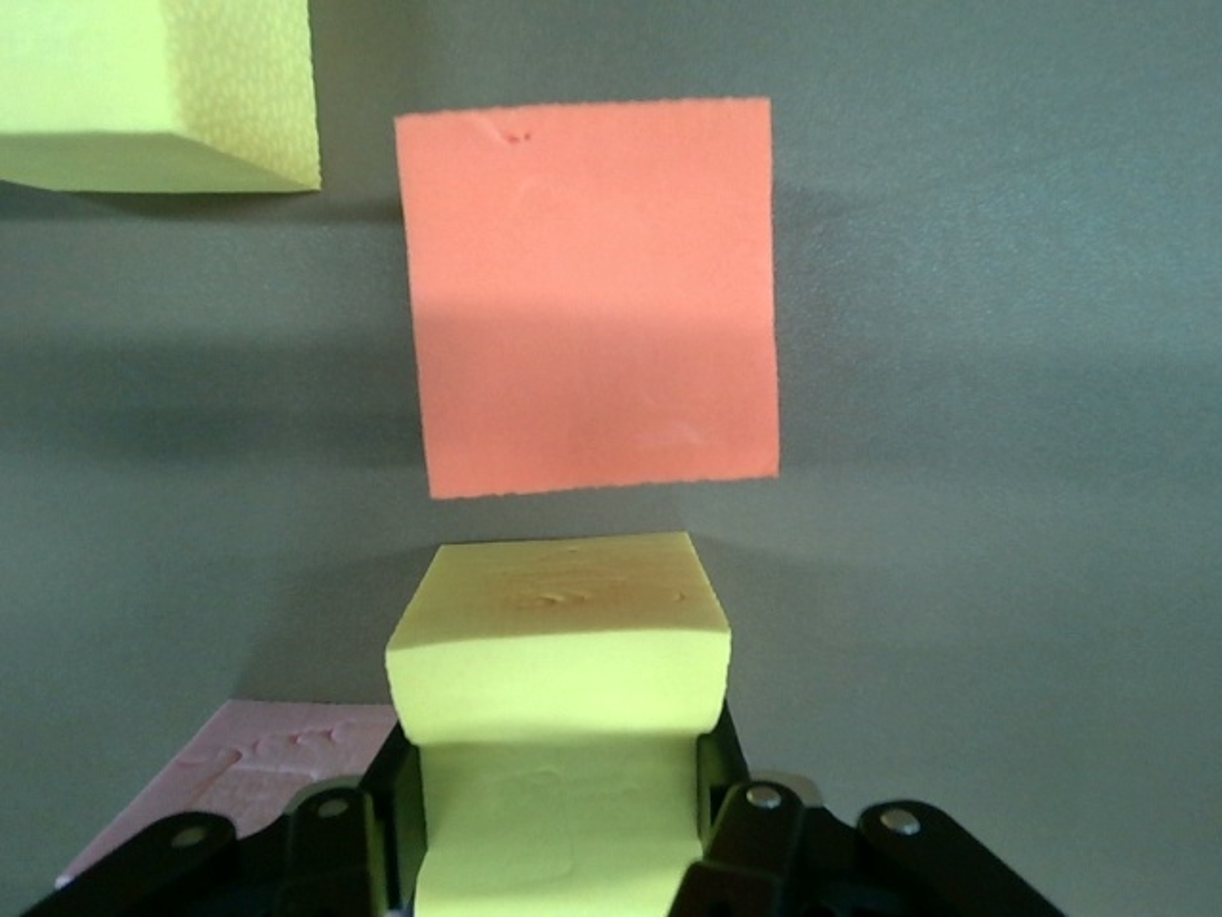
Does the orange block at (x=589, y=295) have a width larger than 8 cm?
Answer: No.
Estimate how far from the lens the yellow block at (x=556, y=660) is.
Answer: 12.8 cm.
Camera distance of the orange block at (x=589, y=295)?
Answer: 11.8 cm.
